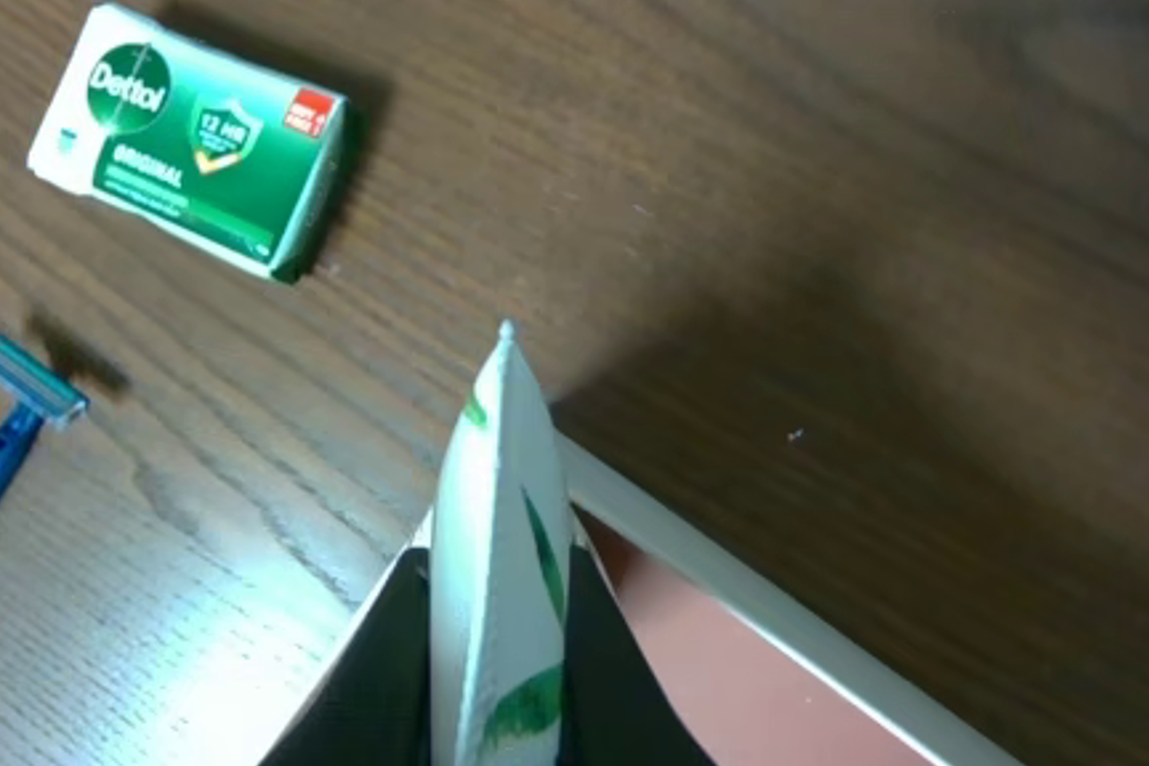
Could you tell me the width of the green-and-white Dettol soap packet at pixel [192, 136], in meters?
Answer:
0.052
